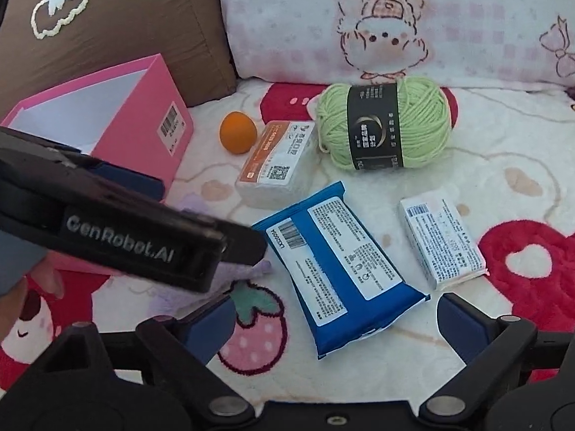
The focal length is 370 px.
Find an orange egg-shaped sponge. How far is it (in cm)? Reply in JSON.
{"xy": [237, 131], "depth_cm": 36.6}
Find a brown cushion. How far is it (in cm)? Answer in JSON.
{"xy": [107, 2], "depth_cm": 33.1}
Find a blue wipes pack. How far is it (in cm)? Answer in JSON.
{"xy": [340, 265], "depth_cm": 26.2}
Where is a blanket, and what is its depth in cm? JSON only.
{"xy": [562, 170], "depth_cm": 29.9}
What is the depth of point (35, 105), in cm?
37.6
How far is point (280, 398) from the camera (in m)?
0.22
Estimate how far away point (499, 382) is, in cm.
6.4
